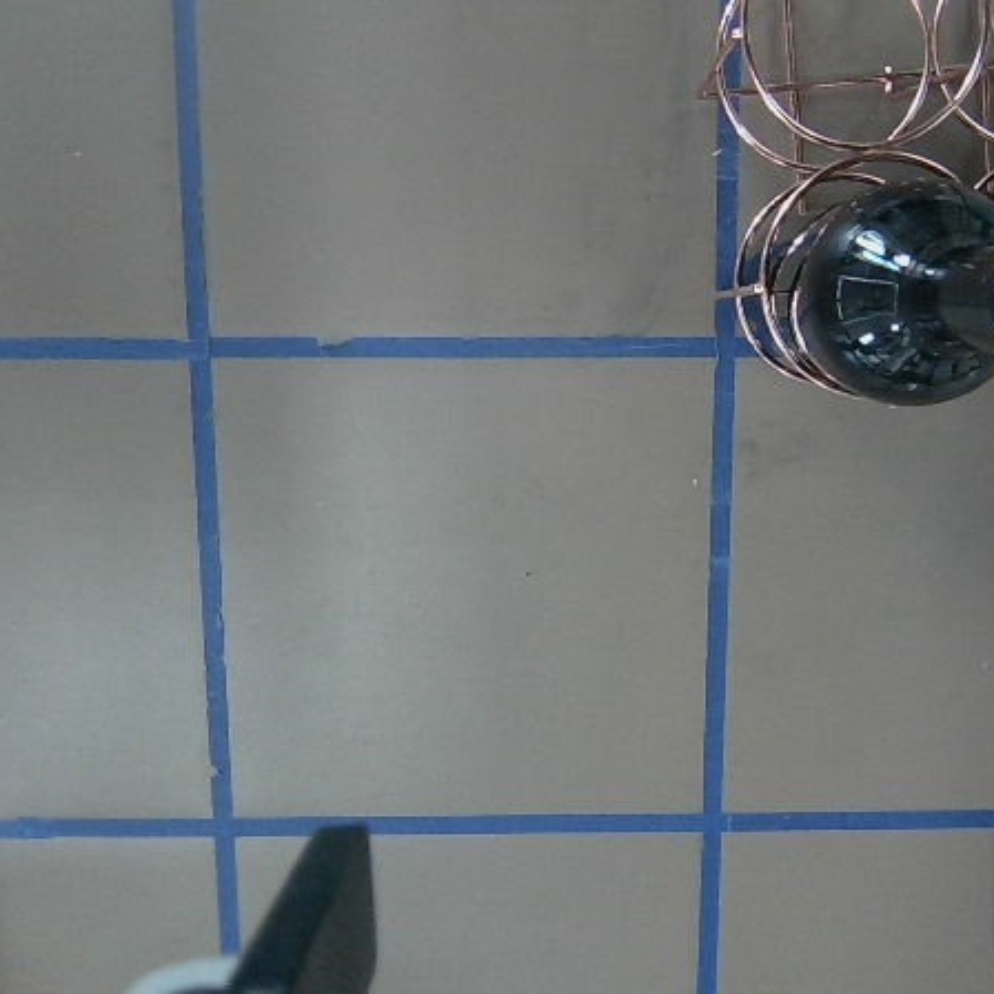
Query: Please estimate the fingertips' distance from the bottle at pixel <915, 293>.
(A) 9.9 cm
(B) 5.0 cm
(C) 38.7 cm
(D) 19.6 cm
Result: (D) 19.6 cm
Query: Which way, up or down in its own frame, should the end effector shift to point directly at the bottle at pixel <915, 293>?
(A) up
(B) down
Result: (A) up
